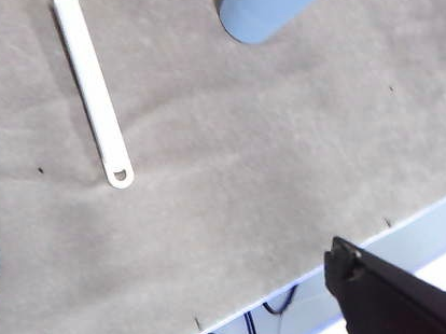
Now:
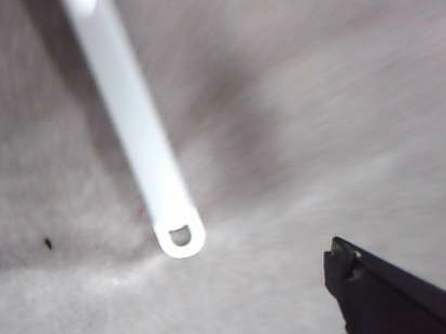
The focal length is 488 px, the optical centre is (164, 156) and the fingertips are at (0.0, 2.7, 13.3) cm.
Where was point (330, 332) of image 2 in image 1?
[202, 245]
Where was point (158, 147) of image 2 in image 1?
[112, 124]
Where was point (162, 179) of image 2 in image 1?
[112, 142]
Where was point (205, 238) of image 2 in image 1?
[134, 179]
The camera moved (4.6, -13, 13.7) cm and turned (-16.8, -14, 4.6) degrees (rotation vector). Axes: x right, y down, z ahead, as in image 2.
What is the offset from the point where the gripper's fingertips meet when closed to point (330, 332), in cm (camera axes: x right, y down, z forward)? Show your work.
In image 1: (202, 245)
Lens distortion: small
Corrected for the turn = (202, 245) rotated by (16.8, 14, -4.6) degrees = (328, 92)
Parallax in y = 92 − 332 = -240 px
Pixels from centre = 92 − 156 = -64 px
Depth = (focal length × move down − pixels from centre × move ahead) / parallax = (488 × (-13) − (-64) × 13.7) / (-240) = (-6344 − (-876.8)) / (-240) = -5467.2 / (-240) = 22.8 cm
Right of the camera = (x − centre x) × depth / focal length = (330 − 164) × 22.8 / 488 = 7.8 cm
Down from the camera = (y − centre y) × depth / focal length = (332 − 156) × 22.8 / 488 = 8.2 cm
From the fingertips = (right, down, depth) − fingertips = (7.8, 8.2, 22.8) − (0.0, 2.7, 13.3) = (7.8, 5.5, 9.5) cm
Would closing now pinch that exact spot? no
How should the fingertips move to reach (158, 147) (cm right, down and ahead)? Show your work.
In image 1: (112, 124)
Lens distortion: small
Corrected for the turn = (112, 124) rotated by (16.8, 14, -4.6) degrees = (224, -28)
Parallax in y = -28 − 147 = -175 px
Pixels from centre = -28 − 156 = -184 px
Depth = (focal length × move down − pixels from centre × move ahead) / parallax = (488 × (-13) − (-184) × 13.7) / (-175) = (-6344 − (-2520.8)) / (-175) = -3823.2 / (-175) = 21.8 cm
Right of the camera = (x − centre x) × depth / focal length = (158 − 164) × 21.8 / 488 = -0.3 cm
Down from the camera = (y − centre y) × depth / focal length = (147 − 156) × 21.8 / 488 = -0.4 cm
From the fingertips = (right, down, depth) − fingertips = (-0.3, -0.4, 21.8) − (0.0, 2.7, 13.3) = (-0.3, -3.1, 8.5) cm
Would closing now pinch that exact spot? no
